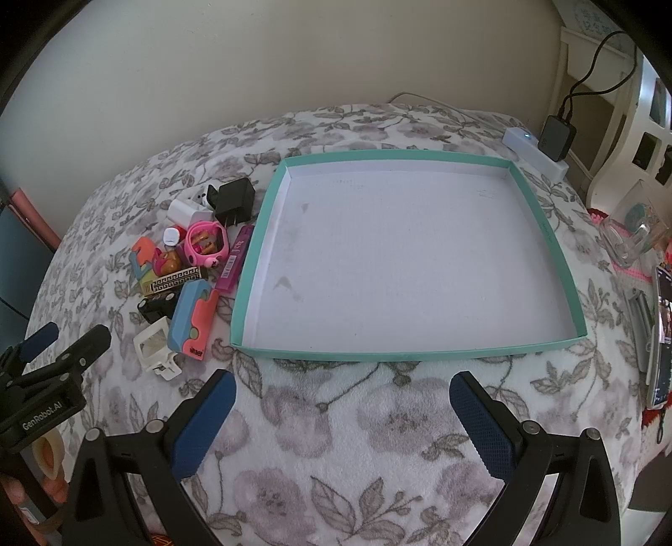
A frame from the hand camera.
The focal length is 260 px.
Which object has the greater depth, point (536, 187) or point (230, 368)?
Probably point (536, 187).
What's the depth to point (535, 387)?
Somewhere near 16.0 cm.
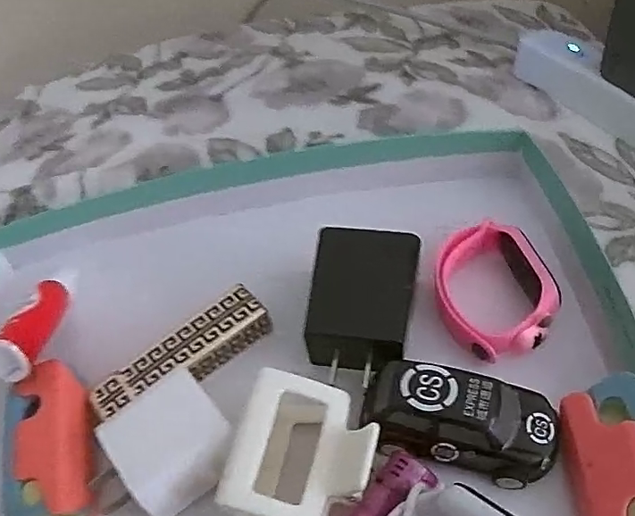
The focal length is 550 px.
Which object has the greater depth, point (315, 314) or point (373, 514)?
Probably point (315, 314).
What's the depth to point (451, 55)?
Somewhere near 39.0 cm.
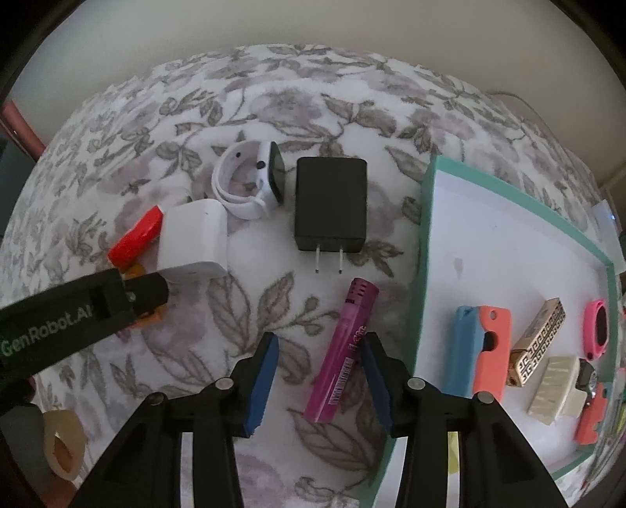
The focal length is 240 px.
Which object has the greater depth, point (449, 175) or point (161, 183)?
Probably point (161, 183).
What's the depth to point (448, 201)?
Somewhere near 15.3 cm.
